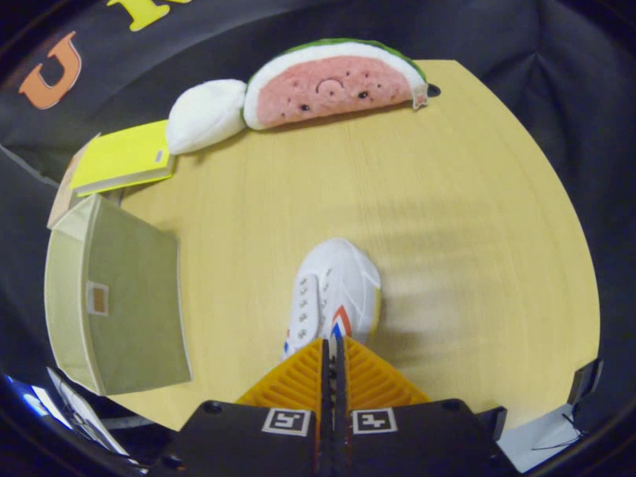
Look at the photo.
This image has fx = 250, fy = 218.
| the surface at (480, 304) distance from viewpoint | 18.7 cm |
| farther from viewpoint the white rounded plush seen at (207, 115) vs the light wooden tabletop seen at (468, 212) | The white rounded plush |
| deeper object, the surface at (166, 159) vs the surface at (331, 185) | The surface at (166, 159) |
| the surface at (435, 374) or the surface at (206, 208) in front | The surface at (435, 374) |
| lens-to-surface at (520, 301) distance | 17.5 cm |
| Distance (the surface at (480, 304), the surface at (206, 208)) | 34.3 cm |
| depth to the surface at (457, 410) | 5.6 cm |
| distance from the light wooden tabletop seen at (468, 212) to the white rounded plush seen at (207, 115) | 38.0 cm |
